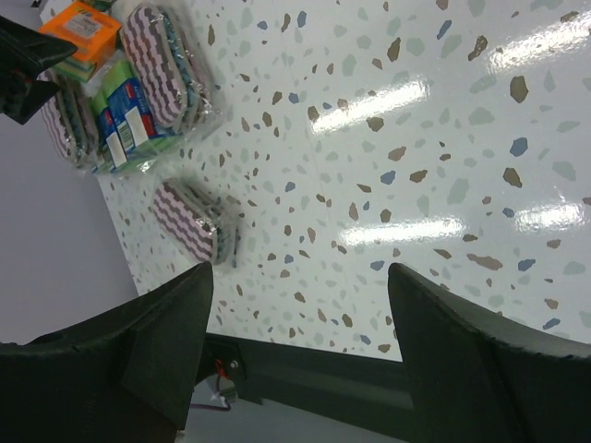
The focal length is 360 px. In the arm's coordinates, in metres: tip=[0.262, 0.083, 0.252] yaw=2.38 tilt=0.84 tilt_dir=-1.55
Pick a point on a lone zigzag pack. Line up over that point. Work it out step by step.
Lone zigzag pack: at (190, 221)
Spot straight below the gripper: (466, 181)
Offset right in the picture ≈ -0.348 m
Offset up in the picture ≈ -0.093 m
Picture right, in the arm's axes = (cos(yaw), sin(yaw)) = (cos(2.38), sin(2.38)) = (-0.724, 0.690)
Picture up, in the arm's axes = (-sin(yaw), cos(yaw)) = (-0.690, -0.724)
Move = offset right × picture right + offset up × picture up = -0.348 × (-0.724, 0.690) + (-0.093) × (-0.690, -0.724) = (0.316, -0.173) m
New position = tip + move = (0.262, 0.083) + (0.316, -0.173) = (0.578, -0.090) m
Length of the move = √(0.316² + (-0.173)²) = 0.360 m
Lined up before the move (within 0.02 m)? 0.360 ≥ 0.02, so no
